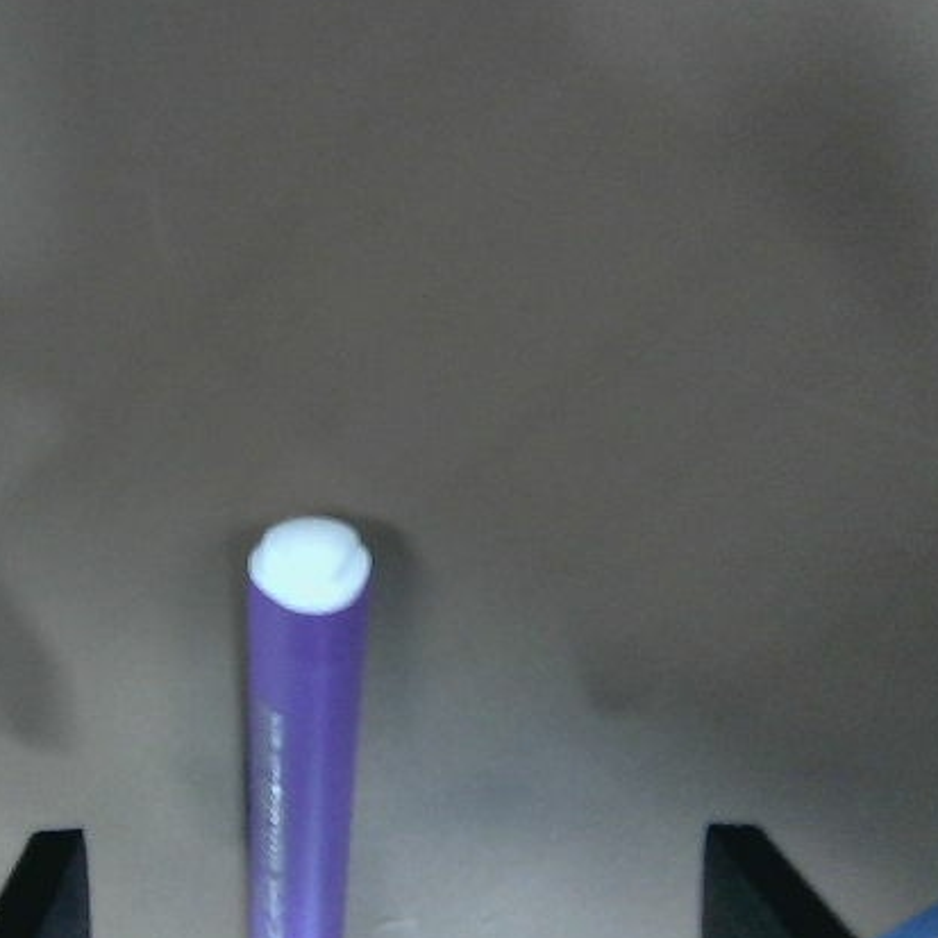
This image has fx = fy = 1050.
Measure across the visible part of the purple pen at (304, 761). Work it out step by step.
Physical size: about 1.5 cm
Opposite edges: (248, 761), (353, 761)
Size in the image = 353 - 248 = 105 px
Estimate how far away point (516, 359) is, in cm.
12.6
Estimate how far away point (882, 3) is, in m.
0.106
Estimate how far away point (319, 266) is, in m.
0.119
